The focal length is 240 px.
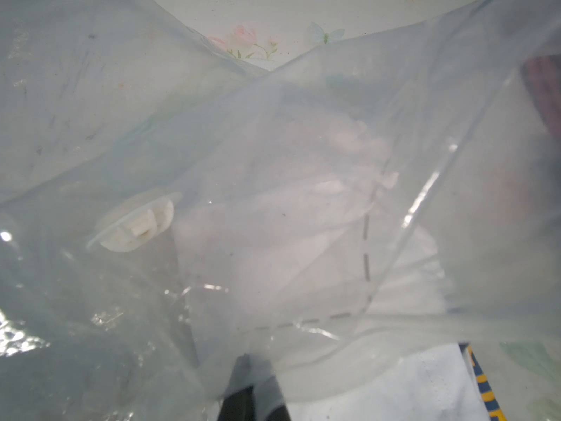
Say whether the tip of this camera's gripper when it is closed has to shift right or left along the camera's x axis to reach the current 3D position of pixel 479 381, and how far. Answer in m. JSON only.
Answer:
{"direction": "right", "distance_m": 0.154}

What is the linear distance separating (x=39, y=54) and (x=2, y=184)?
0.133 metres

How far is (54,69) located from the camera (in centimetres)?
20.6

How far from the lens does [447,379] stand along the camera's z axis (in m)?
0.180

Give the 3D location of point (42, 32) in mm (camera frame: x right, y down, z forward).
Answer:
(-243, -171, 217)

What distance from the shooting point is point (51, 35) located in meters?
0.218

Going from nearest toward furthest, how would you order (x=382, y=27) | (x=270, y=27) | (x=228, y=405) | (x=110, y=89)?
1. (x=228, y=405)
2. (x=110, y=89)
3. (x=270, y=27)
4. (x=382, y=27)

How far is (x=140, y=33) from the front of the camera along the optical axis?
23.8 cm

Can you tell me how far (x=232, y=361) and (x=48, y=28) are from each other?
0.346m

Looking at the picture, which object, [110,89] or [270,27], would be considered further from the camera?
[270,27]

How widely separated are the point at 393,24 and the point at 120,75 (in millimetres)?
317

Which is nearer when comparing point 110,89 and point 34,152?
point 34,152

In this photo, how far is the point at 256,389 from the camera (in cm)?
7.1

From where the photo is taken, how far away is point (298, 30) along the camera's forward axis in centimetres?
28.0

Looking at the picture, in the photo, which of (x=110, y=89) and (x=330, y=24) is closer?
(x=110, y=89)

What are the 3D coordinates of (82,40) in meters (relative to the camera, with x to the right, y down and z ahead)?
(-0.203, -0.164, 0.222)

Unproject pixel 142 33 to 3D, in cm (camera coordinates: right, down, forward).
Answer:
(-14.8, -17.6, 23.9)

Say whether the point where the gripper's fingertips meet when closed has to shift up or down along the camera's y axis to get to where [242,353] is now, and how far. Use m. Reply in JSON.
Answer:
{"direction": "down", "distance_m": 0.034}

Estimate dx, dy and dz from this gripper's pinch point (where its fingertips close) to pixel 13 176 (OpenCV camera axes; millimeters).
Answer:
(-204, -79, 72)

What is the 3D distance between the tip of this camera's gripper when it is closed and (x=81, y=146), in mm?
213

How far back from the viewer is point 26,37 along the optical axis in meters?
0.211

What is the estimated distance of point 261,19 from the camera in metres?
0.276

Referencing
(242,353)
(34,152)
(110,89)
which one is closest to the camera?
(242,353)

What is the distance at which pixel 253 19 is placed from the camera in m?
0.274

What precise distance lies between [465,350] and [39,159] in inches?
14.45

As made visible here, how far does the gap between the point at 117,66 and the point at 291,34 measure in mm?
189

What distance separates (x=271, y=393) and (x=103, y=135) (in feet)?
0.746
